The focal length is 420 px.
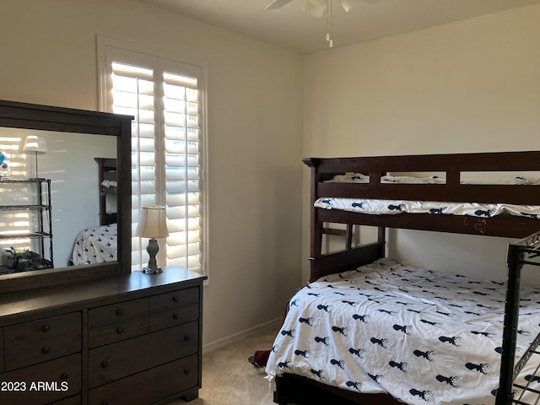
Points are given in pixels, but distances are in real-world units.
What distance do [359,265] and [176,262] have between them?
1.37 meters

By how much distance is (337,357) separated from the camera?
229cm

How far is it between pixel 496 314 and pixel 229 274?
1.95 metres

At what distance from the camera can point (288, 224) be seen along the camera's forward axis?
390cm

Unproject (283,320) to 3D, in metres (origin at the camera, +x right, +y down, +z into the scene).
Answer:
(0.12, 1.10, 3.89)

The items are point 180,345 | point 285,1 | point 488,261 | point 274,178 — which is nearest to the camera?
point 285,1

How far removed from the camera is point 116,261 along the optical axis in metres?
2.53

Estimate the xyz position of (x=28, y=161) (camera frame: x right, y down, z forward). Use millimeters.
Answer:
(-1279, -217, 2203)

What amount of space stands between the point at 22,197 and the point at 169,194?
0.95m

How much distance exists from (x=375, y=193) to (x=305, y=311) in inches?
32.0

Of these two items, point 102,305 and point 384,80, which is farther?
point 384,80

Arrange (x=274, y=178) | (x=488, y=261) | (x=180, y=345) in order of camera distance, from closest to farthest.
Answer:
1. (x=180, y=345)
2. (x=488, y=261)
3. (x=274, y=178)

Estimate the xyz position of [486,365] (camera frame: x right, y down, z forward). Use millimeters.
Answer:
(951, 718, 1830)

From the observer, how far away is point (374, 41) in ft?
11.5

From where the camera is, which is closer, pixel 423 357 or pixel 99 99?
pixel 423 357

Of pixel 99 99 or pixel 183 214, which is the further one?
pixel 183 214

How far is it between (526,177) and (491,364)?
150 cm

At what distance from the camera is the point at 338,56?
3.72m

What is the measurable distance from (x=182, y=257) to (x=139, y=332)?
2.72 feet

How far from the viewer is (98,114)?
2.41 metres

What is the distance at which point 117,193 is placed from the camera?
2518 millimetres

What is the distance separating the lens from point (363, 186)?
99.7 inches

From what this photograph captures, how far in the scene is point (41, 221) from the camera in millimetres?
2271
